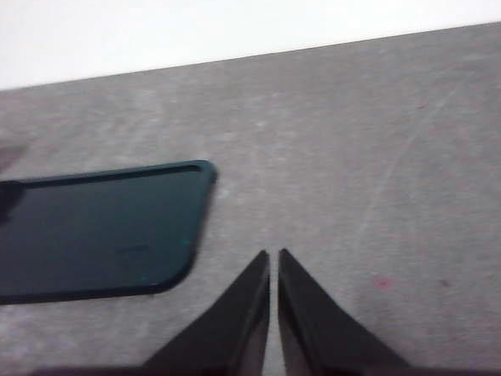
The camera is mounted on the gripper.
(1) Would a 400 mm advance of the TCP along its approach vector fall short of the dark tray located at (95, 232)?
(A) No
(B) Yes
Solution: A
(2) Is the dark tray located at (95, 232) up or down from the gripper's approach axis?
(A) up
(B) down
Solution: B
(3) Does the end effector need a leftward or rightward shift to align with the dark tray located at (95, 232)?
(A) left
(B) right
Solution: A
